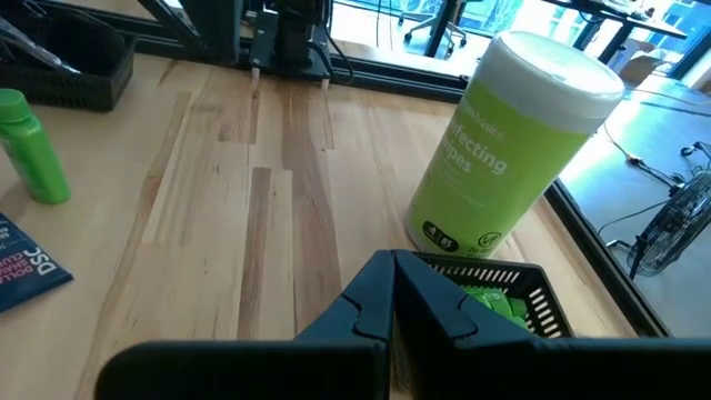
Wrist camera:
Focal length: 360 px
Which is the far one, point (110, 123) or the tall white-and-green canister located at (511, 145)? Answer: point (110, 123)
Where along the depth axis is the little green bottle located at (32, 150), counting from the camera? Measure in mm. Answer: 275 mm
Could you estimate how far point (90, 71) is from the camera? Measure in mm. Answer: 429 mm
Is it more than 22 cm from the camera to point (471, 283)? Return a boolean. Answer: true
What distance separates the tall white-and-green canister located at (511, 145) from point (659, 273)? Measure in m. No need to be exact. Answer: 2.11 m
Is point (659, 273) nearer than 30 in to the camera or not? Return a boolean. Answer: false
